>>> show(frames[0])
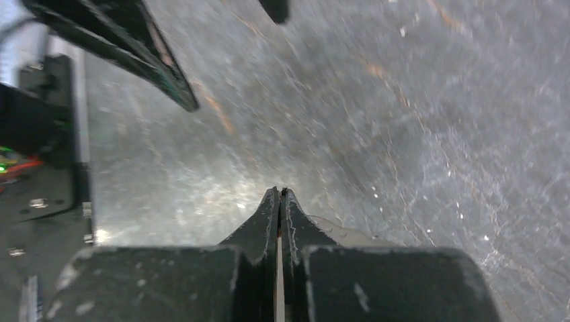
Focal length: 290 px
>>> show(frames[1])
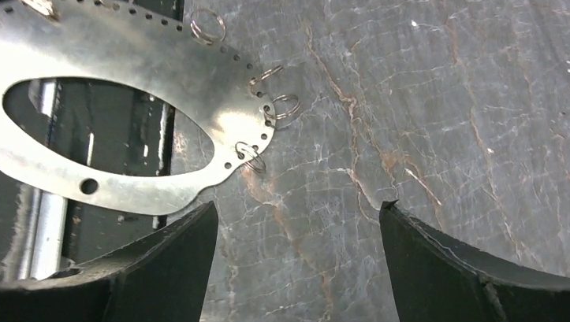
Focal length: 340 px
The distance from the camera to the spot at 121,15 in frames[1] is 21 centimeters.
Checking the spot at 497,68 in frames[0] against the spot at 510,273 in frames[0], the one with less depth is the spot at 510,273 in frames[0].
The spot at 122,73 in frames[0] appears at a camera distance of 35 centimeters.
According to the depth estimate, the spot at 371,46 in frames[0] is 32 centimeters from the camera.
